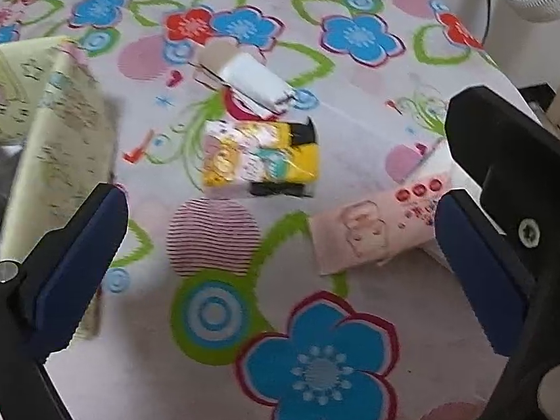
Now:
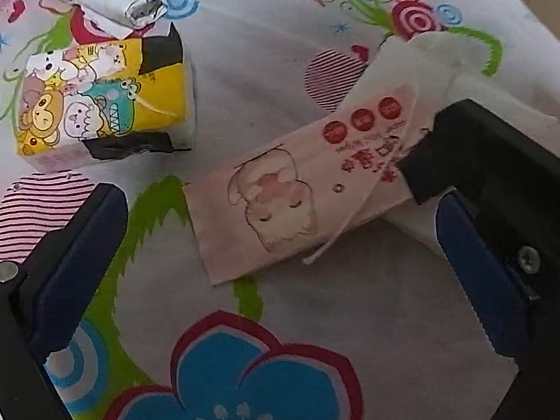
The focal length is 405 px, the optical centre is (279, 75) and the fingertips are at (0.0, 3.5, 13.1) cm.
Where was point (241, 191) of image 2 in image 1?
[345, 222]
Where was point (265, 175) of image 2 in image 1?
[360, 215]
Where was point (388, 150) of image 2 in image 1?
[431, 208]
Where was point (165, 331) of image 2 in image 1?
[287, 300]
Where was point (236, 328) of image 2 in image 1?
[331, 301]
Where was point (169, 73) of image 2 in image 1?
[309, 149]
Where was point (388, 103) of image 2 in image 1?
[435, 182]
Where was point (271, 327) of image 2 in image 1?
[352, 303]
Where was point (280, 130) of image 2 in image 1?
[370, 191]
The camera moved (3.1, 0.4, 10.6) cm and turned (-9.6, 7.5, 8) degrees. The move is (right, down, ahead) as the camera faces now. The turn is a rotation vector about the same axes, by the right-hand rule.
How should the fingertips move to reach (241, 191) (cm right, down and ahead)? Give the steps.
Same point in image 1: (345, 222)
Lens distortion: too large to triangulate
Estimated depth ≈ 13.6 cm
Right of the camera = (x - centre x) · depth / focal length = (241 - 279) · 13.6 / 405 = -1.3 cm
Down from the camera = (y - centre y) · depth / focal length = (191 - 75) · 13.6 / 405 = 3.9 cm
Offset = (right, down, depth) - fingertips = (-1.3, 3.9, 13.6) - (0.0, 3.5, 13.1) = (-1.3, 0.4, 0.5) cm
Between the fingers? yes
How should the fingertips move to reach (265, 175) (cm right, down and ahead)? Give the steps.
Same point in image 1: (360, 215)
Lens distortion: too large to triangulate
Estimated depth ≈ 13.6 cm
Right of the camera = (x - centre x) · depth / focal length = (265 - 279) · 13.6 / 405 = -0.5 cm
Down from the camera = (y - centre y) · depth / focal length = (175 - 75) · 13.6 / 405 = 3.4 cm
Offset = (right, down, depth) - fingertips = (-0.5, 3.4, 13.6) - (0.0, 3.5, 13.1) = (-0.5, -0.1, 0.5) cm
Between the fingers? maybe
